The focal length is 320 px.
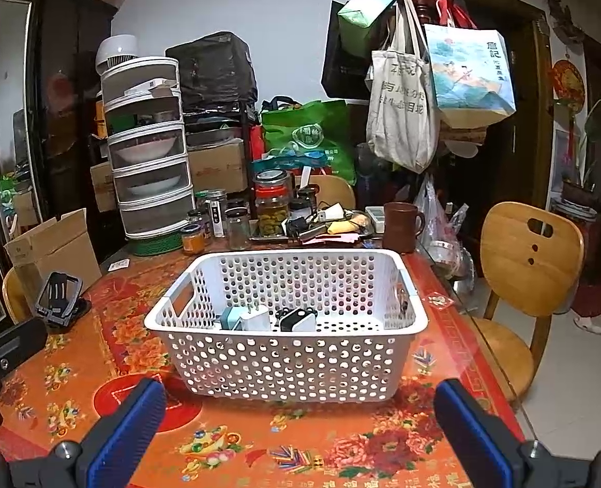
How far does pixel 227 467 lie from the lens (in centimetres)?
27.2

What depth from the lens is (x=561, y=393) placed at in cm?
99.1

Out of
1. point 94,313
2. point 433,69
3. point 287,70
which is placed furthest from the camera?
point 287,70

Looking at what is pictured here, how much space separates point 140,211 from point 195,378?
666 mm

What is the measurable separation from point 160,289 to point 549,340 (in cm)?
194.6

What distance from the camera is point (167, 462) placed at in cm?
27.1

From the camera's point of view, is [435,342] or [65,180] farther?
[65,180]

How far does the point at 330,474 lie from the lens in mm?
260

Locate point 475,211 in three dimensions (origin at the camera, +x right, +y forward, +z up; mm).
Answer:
(698, 1132, 149)

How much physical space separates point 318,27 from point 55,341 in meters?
1.78

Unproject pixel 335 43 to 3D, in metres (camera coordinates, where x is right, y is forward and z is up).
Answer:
(0.123, 0.976, 0.730)

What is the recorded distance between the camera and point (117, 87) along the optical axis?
724 mm

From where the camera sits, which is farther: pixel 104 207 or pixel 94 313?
pixel 104 207

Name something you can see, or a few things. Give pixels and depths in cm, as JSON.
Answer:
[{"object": "basket", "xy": [288, 372], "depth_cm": 31.9}]

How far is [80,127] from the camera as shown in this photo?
1190 mm

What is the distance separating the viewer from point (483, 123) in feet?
2.75

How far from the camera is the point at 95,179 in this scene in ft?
4.10

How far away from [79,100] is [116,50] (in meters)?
0.30
